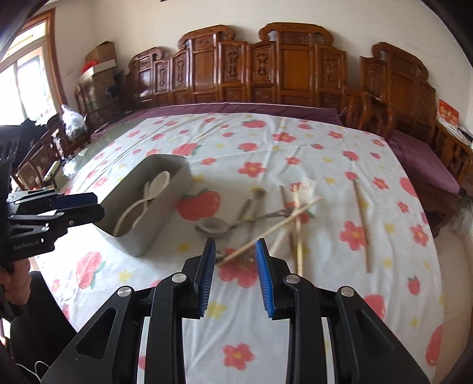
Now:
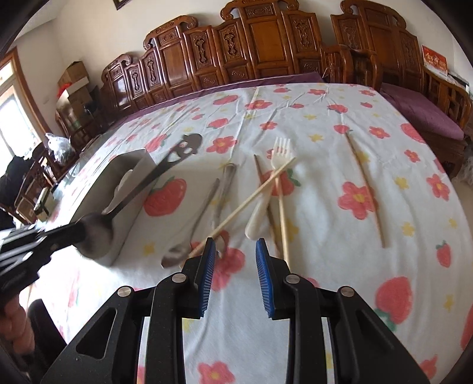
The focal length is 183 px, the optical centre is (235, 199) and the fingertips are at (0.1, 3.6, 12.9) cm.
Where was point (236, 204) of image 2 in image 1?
[264, 225]
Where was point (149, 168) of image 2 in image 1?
[186, 176]
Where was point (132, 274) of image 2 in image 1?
[165, 268]
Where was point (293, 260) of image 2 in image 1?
[304, 274]
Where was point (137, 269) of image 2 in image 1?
[170, 263]
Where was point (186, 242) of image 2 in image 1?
[221, 247]
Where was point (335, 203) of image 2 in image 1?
[337, 235]
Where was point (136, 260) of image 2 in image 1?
[169, 256]
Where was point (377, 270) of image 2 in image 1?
[361, 287]
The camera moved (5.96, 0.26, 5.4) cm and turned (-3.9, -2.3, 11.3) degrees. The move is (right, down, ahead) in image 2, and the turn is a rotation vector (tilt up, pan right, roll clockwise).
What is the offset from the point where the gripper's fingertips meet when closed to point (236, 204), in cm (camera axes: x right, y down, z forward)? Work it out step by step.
Same point in image 1: (264, 225)
Lens distortion: small
Corrected for the turn = (264, 225) rotated by (3.9, 2.3, -11.3) degrees = (275, 206)
Shift in x = 275 - 236 = 39 px
Pixels from centre = 275 - 235 = 40 px
Depth = (focal length × move right - pixels from centre × move ahead) / shift = (183 × 5.96 - 40 × 5.4) / 39 = (1090.68 - 216) / 39 = 874.68 / 39 = 22.4 cm
Right of the camera = (x - centre x) × depth / focal length = (236 - 235) × 22.4 / 183 = 0.1 cm
Down from the camera = (y - centre y) × depth / focal length = (204 - 199) × 22.4 / 183 = 0.6 cm
From the fingertips = (right, down, depth) - fingertips = (0.1, 0.6, 22.4) - (0.1, 3.6, 12.9) = (0.0, -3.0, 9.5) cm
Would the fingertips close on that exact spot? no
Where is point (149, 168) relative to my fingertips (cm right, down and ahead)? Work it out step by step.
Same point in image 1: (186, 176)
Lens distortion: too large to triangulate
Depth by eye ≈ 28.2 cm
Right of the camera ≈ -14.6 cm
Down from the camera ≈ -5.2 cm
From the fingertips = (right, down, depth) - fingertips = (-14.6, -5.2, 28.2) - (0.1, 3.6, 12.9) = (-14.7, -8.8, 15.3) cm
Would the fingertips close on that exact spot? no
